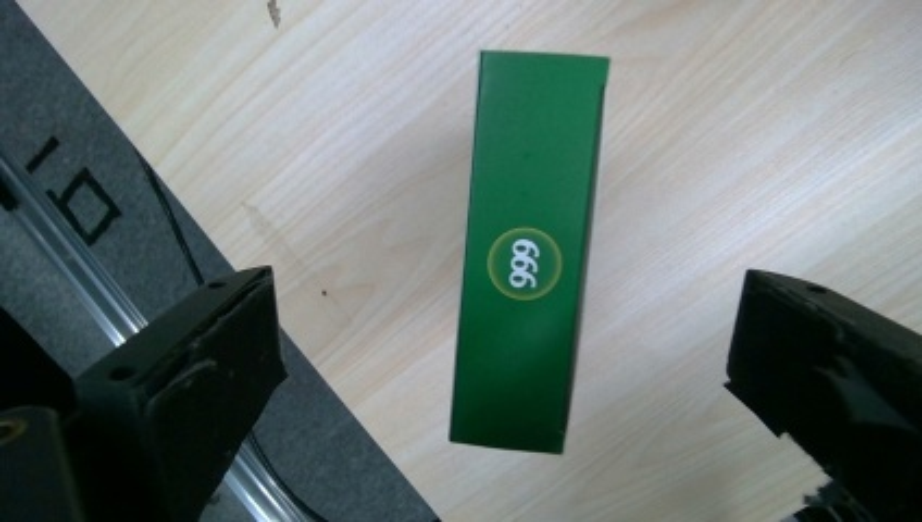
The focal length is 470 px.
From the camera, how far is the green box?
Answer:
10.2 cm
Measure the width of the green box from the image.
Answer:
2.7 cm
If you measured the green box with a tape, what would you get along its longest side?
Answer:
9.1 cm
